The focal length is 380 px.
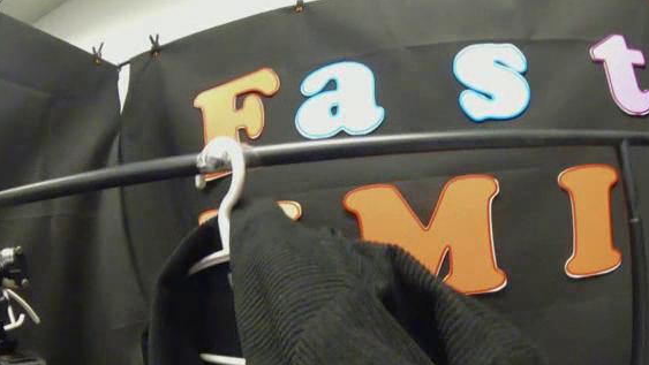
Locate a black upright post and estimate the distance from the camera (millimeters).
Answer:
(635, 302), 284 millimeters

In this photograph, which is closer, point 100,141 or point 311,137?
point 311,137

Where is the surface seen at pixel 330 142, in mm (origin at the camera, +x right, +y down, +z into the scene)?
(4, -38, 307)

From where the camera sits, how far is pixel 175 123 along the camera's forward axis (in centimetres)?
121.1

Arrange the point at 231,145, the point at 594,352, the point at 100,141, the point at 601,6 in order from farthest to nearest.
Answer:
the point at 100,141, the point at 601,6, the point at 594,352, the point at 231,145

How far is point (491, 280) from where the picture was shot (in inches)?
31.55

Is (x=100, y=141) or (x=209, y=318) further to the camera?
(x=100, y=141)

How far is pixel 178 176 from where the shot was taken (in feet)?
0.986

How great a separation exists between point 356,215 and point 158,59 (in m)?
1.087

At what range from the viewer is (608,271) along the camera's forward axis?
0.726 metres

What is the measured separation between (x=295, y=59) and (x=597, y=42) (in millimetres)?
930

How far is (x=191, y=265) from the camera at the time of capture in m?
0.298

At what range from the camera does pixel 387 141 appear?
306 millimetres

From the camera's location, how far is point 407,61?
980 millimetres

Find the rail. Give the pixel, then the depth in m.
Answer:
(401, 146), 0.307 m

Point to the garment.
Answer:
(354, 335)

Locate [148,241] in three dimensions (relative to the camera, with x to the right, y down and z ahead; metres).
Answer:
(-0.624, 0.209, 1.170)

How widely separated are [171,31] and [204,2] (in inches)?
7.27

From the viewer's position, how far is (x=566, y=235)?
77.3 cm

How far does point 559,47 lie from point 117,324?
1.679 meters
